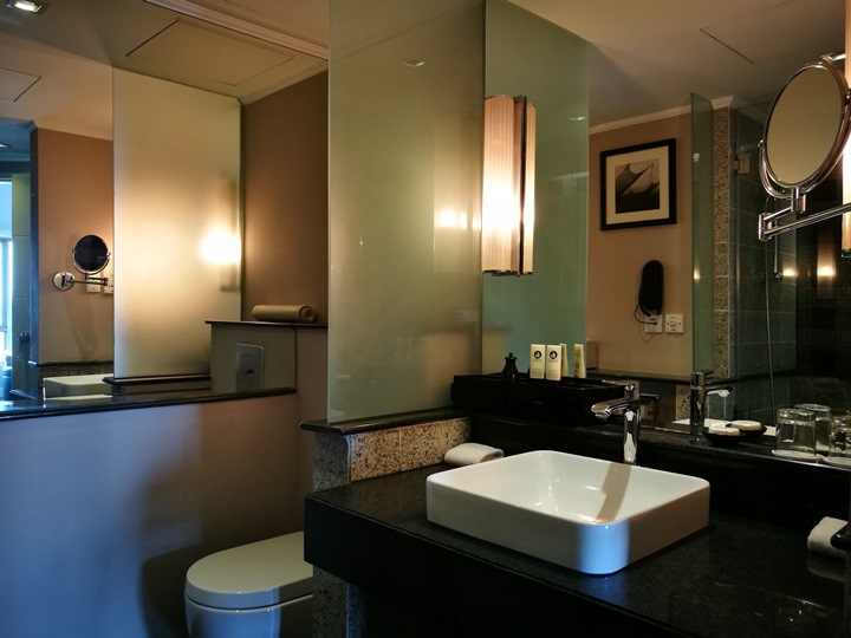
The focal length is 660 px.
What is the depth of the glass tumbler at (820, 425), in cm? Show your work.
Opposite edges: (801, 403), (826, 454)
True size: about 12.1 cm
Size in the image = sqrt((826 - 801)^2 + (454 - 403)^2) = 57 px
Distance = focal length * true size / size in the image = 660 * 12.1 / 57 = 140.1 cm
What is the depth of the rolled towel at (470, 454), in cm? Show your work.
Opposite edges: (443, 461), (501, 449)
True size: about 16.3 cm
Size in the image = sqrt((501 - 443)^2 + (461 - 449)^2) = 59 px
Distance = focal length * true size / size in the image = 660 * 16.3 / 59 = 182.3 cm
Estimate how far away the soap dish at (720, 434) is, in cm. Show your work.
Opposite edges: (703, 434), (741, 434)
True size: about 8.2 cm
Size in the image = 741 - 703 = 38 px
Distance = focal length * true size / size in the image = 660 * 8.2 / 38 = 142.4 cm
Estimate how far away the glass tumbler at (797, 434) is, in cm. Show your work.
Opposite edges: (794, 408), (794, 459)
True size: about 10.5 cm
Size in the image = 459 - 408 = 51 px
Distance = focal length * true size / size in the image = 660 * 10.5 / 51 = 135.9 cm
